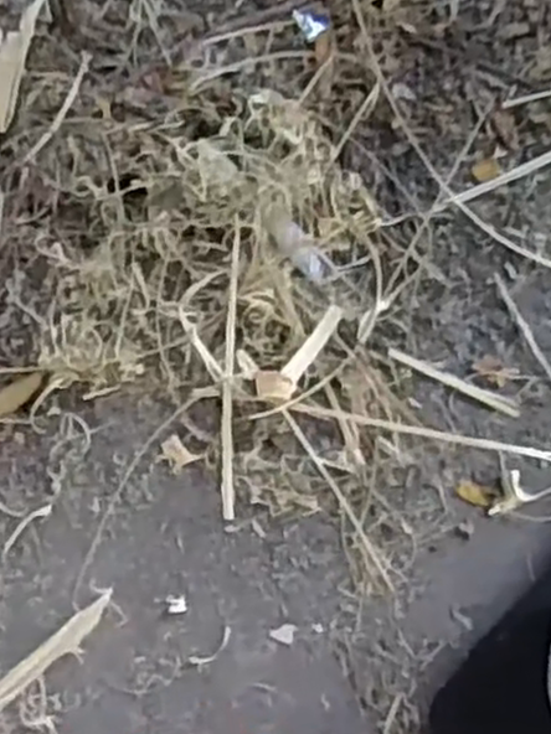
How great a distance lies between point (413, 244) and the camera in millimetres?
784

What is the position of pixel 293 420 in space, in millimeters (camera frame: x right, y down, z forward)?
(14, 43, 746)

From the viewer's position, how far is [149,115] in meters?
0.736

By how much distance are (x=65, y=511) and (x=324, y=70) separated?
414 millimetres

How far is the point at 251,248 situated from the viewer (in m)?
0.716

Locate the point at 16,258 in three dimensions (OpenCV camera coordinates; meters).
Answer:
(-0.199, -0.083, 0.725)

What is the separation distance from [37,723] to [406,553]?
1.003 ft

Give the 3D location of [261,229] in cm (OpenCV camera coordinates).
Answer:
(-1.1, -10.4, 72.4)

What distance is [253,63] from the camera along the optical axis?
774 millimetres

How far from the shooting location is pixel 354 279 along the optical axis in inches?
30.82

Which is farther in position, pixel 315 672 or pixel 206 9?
pixel 206 9

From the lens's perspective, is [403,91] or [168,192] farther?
[403,91]

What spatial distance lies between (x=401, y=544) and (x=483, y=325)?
19.8cm

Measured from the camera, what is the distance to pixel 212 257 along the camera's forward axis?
0.735 m

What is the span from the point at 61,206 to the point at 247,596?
335 mm

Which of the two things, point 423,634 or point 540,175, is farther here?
point 540,175

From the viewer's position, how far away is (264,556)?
2.374ft

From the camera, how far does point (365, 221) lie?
0.775 m

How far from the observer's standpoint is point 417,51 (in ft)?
2.622

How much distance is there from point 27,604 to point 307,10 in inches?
20.86
